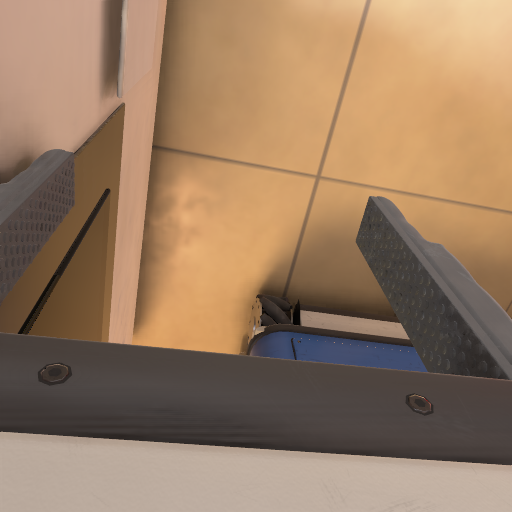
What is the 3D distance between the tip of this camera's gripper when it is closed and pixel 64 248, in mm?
104

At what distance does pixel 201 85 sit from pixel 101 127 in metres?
0.366

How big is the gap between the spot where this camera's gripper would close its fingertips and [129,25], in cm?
15.0

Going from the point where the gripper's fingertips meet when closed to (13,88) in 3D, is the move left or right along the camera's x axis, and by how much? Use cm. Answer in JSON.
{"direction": "left", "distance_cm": 7.1}

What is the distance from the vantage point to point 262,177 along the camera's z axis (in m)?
0.704

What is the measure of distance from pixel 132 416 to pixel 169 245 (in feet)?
2.291

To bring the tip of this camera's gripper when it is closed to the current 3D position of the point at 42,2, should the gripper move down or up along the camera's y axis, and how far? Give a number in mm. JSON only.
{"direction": "up", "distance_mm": 72}

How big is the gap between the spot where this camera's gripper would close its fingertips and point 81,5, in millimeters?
122

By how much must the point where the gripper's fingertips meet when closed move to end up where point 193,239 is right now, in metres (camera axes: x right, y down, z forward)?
(-0.087, -0.002, 0.542)

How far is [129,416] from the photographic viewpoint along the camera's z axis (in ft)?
0.213

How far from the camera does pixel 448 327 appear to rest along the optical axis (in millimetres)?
134

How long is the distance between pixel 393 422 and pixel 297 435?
0.65 inches

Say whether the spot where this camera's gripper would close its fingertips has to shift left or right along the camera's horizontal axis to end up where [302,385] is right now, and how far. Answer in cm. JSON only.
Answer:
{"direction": "right", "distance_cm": 2.2}

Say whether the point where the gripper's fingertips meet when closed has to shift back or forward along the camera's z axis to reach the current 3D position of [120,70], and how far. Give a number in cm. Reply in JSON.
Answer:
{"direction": "forward", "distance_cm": 7.9}

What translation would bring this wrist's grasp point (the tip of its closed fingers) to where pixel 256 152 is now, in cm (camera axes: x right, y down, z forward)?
(1.5, -12.8, 47.8)

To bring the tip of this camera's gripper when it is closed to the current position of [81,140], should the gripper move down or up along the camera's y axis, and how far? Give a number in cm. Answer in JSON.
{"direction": "up", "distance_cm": 4.1}

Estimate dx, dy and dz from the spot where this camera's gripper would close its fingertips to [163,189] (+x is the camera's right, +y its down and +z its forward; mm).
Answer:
(-127, -76, 497)

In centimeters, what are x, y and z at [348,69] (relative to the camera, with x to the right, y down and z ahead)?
(12.7, -25.6, 63.4)

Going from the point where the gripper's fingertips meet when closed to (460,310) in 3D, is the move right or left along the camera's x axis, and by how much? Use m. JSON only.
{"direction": "right", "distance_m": 0.072}

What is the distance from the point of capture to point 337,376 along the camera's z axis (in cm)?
8.0
